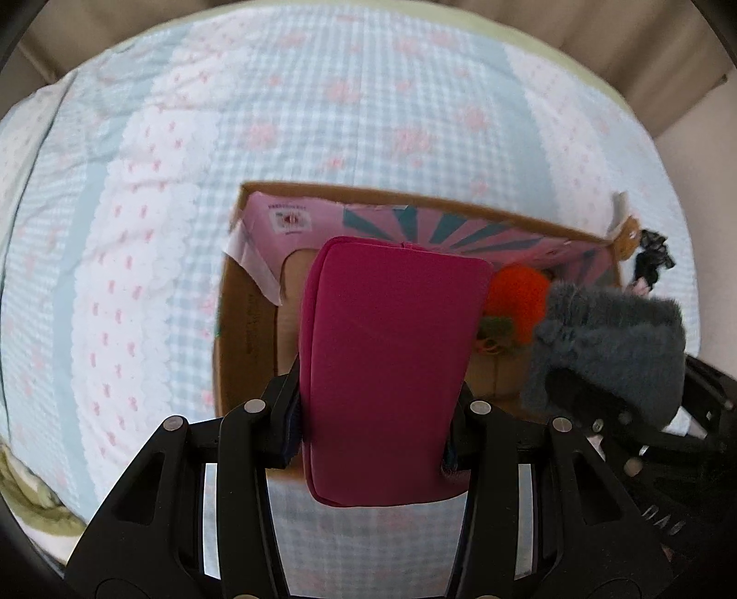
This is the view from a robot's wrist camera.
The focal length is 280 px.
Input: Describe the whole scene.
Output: A black gripper holds a magenta pouch-like item above an open cardboard box on a pale blue and white patterned bedspread. A fuzzy orange item sits in the box, whose inside edge shows pink and teal stripes. On the right, another black gripper holds a fluffy gray item, and a few small objects lie near the box's corner.
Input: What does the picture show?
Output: A black gripper holds a magenta pouch-like item over an open cardboard box on a patterned bedspread, with a second gripper holding a fluffy gray item nearby.
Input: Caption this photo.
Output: Gripper holding a magenta pouch over a box
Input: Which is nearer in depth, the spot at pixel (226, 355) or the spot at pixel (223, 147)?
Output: The spot at pixel (226, 355).
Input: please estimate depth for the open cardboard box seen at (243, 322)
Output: 0.167 metres.
